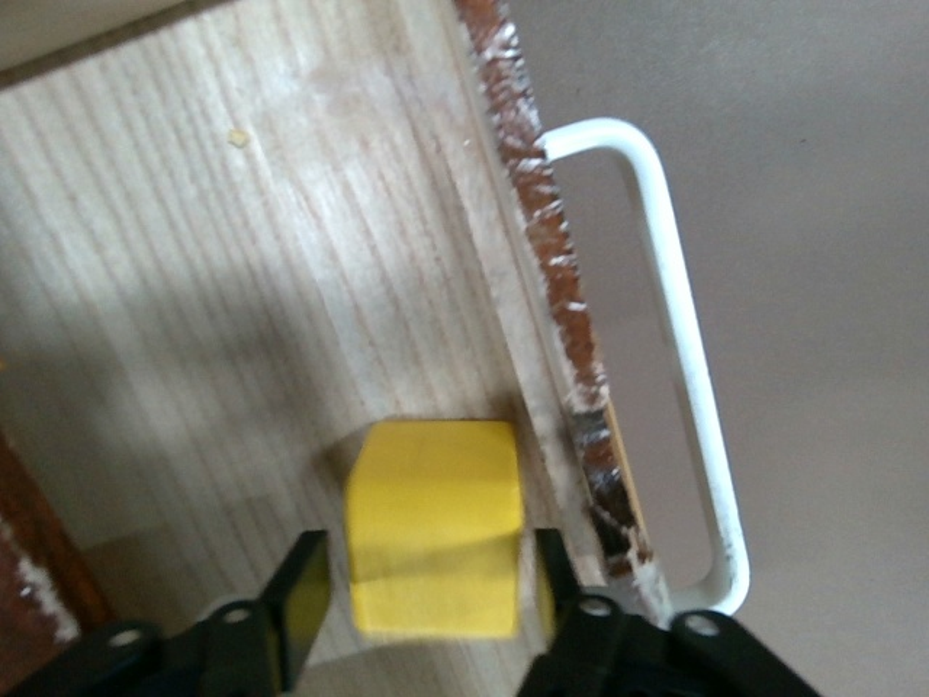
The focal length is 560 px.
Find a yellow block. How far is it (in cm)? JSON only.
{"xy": [436, 524], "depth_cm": 14.8}
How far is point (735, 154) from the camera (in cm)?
27.9
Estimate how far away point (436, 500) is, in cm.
15.0
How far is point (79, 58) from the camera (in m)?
0.164
